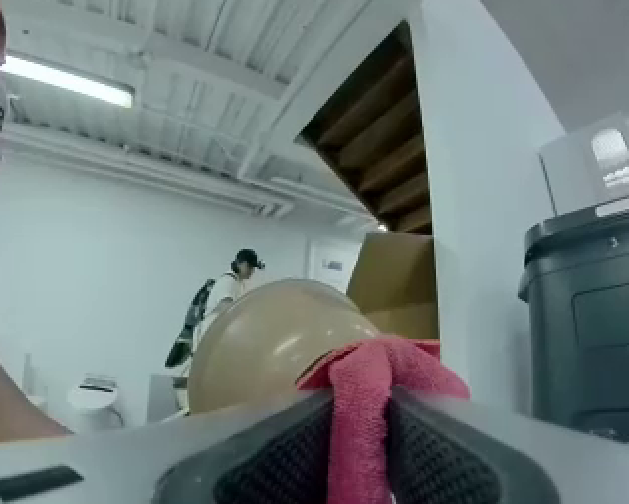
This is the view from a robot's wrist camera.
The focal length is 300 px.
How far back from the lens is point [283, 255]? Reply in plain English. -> Roughly 401 cm.
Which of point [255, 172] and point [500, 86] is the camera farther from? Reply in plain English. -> Point [255, 172] is farther.
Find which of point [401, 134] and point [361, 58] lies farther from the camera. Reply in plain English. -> My answer is point [401, 134].
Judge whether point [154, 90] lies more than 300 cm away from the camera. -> No.
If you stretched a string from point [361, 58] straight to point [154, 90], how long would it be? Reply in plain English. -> I'd say 177 cm.
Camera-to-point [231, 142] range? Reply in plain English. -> 286 cm or so.
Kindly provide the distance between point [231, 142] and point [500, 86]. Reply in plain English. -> They're about 239 cm apart.
